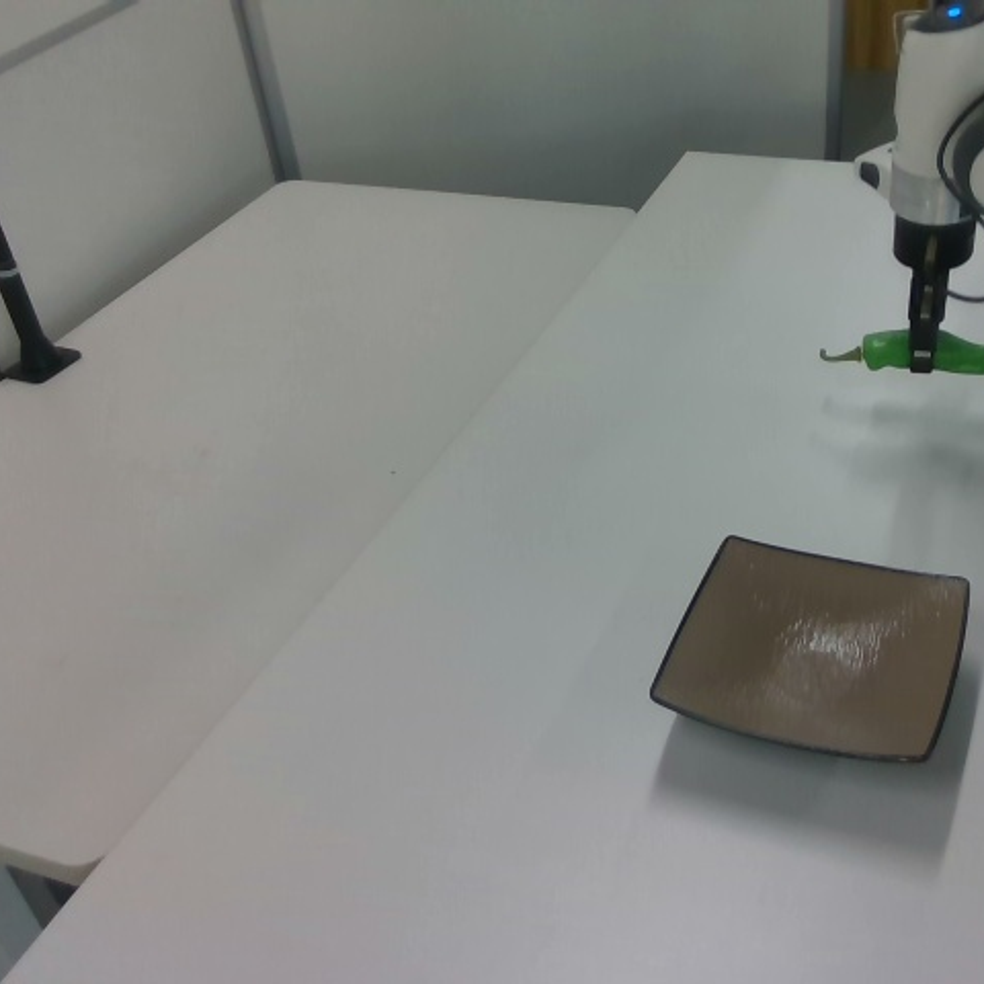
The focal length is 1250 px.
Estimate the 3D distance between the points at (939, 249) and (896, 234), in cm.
4.6
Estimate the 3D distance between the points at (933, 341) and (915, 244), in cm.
9.8
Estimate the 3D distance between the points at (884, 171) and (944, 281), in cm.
12.6
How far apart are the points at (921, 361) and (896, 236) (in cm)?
13.7
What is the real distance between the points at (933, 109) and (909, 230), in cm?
12.8
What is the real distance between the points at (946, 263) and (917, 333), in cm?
7.1
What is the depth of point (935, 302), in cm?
119.7
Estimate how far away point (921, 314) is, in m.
1.178
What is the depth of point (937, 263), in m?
1.167
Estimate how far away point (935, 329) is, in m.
1.187
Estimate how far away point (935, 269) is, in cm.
117.2
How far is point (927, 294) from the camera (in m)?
1.187
